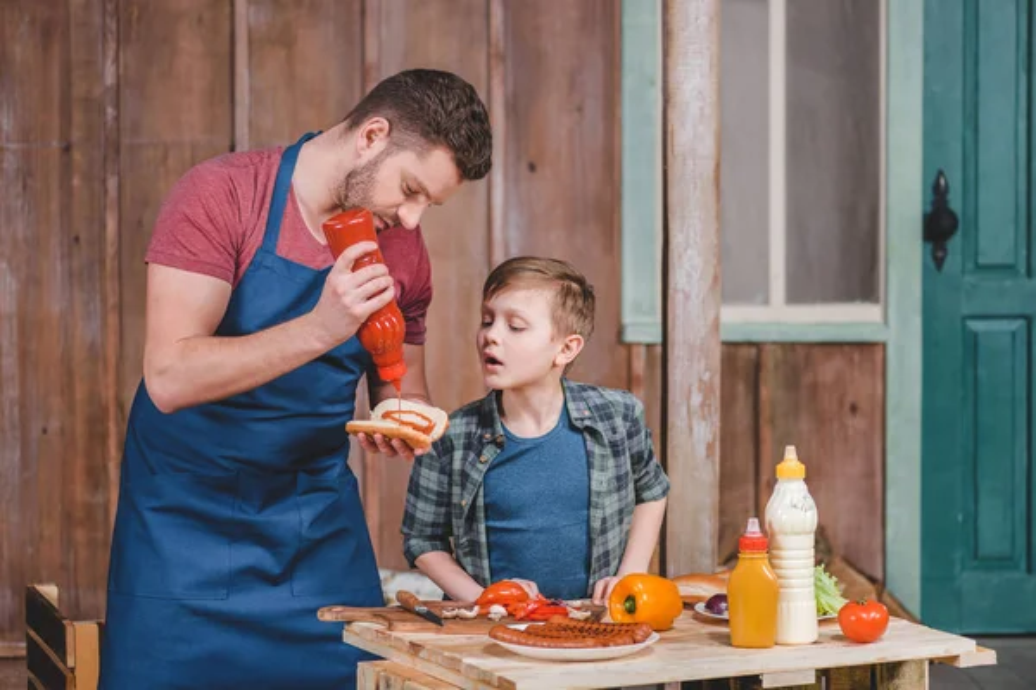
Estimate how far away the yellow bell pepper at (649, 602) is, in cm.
435.0
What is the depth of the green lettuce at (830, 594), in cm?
457.8
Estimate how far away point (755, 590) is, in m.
4.10
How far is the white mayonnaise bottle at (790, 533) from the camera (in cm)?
422.5
